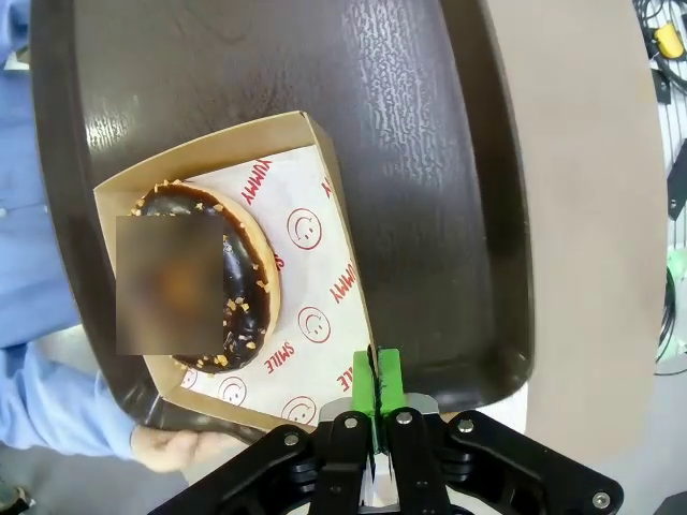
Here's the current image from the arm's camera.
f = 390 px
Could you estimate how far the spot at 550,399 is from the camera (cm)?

About 48.3 cm.

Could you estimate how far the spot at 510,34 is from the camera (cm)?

About 36.2 cm.

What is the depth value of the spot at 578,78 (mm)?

About 367 mm.

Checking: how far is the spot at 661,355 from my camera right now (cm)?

About 57.9 cm.

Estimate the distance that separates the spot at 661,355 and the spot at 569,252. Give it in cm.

About 44.2 cm.

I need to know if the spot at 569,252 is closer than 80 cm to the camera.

Yes.

